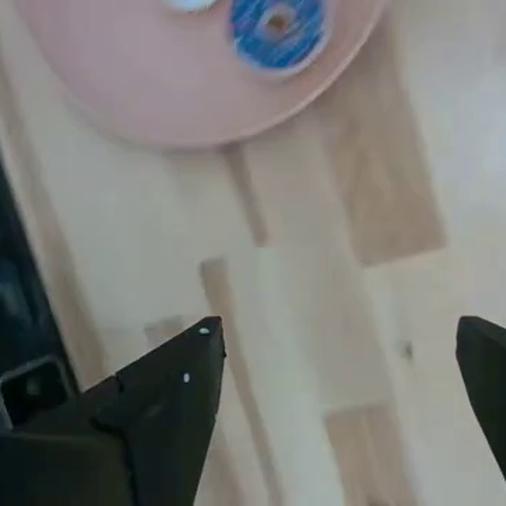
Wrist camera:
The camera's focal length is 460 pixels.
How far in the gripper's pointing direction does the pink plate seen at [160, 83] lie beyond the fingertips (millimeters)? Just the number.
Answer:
160
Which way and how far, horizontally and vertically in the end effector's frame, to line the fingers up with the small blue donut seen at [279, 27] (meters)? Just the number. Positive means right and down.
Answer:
[-0.020, -0.081]
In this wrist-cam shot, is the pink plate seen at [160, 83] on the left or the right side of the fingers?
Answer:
left
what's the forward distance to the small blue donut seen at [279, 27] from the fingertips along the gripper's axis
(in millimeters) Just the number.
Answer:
144
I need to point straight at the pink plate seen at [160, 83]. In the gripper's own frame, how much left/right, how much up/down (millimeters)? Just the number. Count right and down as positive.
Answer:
[-83, -56]
